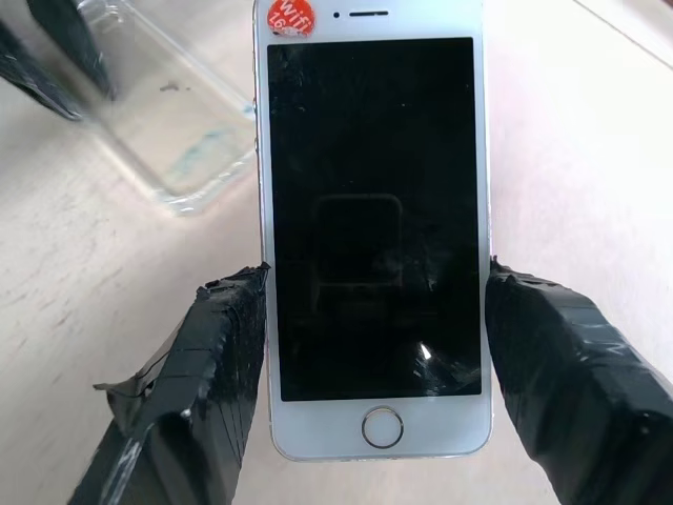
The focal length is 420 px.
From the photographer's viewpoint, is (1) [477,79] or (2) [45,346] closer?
(1) [477,79]

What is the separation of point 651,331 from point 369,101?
0.152 metres

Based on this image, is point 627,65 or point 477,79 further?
point 627,65

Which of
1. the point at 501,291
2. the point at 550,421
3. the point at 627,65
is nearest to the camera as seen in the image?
the point at 550,421

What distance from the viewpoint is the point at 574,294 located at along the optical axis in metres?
0.072

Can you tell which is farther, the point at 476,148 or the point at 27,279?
the point at 27,279

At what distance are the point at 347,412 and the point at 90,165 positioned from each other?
157mm

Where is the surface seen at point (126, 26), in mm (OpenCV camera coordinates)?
(-104, -115, 209)

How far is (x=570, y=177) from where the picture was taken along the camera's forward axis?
187mm

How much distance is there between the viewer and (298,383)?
0.313 feet

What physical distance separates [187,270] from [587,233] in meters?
0.169

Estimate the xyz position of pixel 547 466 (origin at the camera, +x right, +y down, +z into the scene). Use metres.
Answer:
(0.036, 0.036, 0.069)

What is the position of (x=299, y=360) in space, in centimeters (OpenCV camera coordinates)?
(-0.7, 2.5, 9.5)

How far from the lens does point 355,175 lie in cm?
9.7

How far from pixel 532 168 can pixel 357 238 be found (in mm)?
131

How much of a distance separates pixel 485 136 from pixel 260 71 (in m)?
0.055

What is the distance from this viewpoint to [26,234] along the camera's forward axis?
16.8cm

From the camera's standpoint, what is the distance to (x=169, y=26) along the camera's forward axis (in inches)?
8.33

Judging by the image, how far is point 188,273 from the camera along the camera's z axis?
16.6 centimetres

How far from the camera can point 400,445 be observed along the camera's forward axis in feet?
0.309

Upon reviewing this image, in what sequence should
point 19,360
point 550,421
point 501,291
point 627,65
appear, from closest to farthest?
point 550,421, point 501,291, point 19,360, point 627,65

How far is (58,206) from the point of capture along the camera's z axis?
0.173 m

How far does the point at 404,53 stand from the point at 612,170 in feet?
0.479
